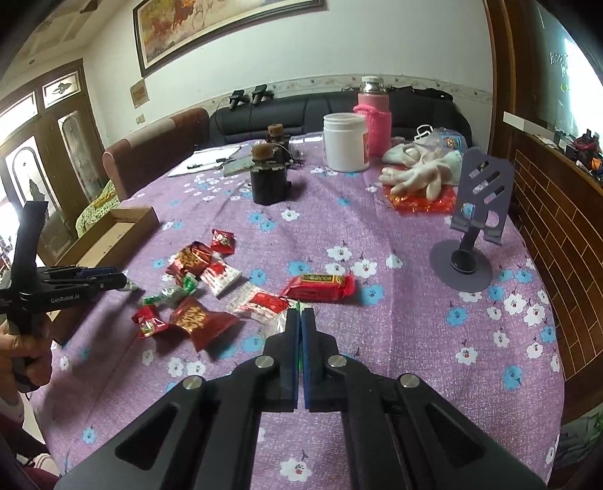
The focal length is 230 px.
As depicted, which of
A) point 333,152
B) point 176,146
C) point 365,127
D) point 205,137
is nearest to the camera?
point 365,127

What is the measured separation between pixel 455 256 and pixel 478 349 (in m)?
0.115

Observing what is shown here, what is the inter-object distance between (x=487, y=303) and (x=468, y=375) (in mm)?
83

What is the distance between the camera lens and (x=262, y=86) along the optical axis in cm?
137.4

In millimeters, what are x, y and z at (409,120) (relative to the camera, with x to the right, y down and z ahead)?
(665, -810, 1128)

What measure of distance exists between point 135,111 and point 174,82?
766 mm

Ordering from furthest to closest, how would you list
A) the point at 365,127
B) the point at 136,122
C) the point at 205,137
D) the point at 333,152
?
the point at 136,122 > the point at 205,137 > the point at 333,152 > the point at 365,127

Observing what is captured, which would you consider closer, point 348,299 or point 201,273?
point 348,299

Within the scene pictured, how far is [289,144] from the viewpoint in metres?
0.448

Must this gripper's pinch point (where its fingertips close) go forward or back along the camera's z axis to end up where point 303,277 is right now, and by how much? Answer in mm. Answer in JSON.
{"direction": "forward", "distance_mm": 86}

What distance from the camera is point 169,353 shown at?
18.4 centimetres

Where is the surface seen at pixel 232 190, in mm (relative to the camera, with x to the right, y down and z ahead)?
(-132, -125, 429)

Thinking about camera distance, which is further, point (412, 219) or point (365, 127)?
point (365, 127)

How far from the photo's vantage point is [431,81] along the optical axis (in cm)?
103.7

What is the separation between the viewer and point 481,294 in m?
0.183

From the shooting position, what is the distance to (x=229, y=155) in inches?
24.65

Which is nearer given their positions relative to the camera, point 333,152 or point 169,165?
point 333,152

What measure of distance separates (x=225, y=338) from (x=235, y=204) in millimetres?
243

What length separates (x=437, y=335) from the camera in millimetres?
166

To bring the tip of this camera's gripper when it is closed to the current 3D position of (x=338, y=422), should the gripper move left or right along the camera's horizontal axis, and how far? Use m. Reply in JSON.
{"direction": "right", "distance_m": 0.026}

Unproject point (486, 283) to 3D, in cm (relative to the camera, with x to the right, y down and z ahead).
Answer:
(20.2, 3.2, 19.0)

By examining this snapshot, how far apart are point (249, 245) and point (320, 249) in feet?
0.305

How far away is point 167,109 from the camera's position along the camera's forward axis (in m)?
1.717

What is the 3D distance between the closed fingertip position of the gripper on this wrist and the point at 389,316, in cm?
9.2

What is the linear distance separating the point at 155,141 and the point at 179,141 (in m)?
0.230

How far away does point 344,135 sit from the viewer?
1.217ft

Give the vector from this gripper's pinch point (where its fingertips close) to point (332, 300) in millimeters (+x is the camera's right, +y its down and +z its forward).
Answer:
(29, 7, 82)
